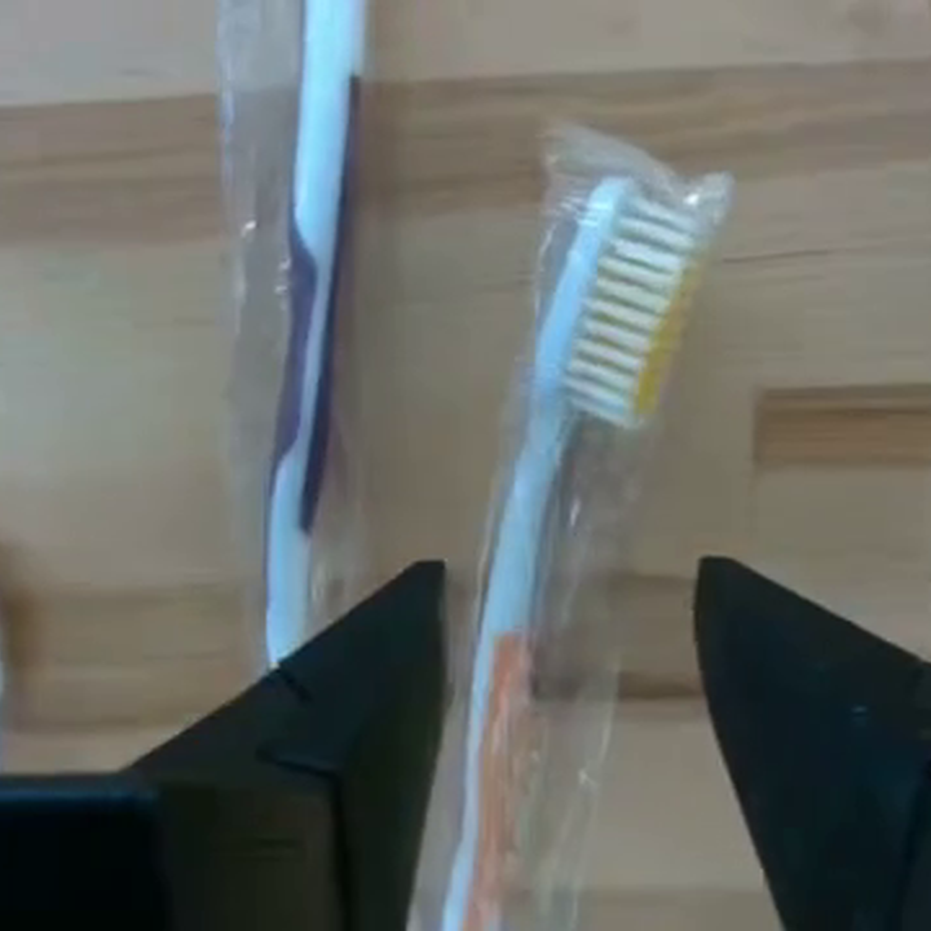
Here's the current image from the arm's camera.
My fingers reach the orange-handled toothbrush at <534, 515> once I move 7 millimetres to the left, 5 millimetres up and 17 millimetres forward.
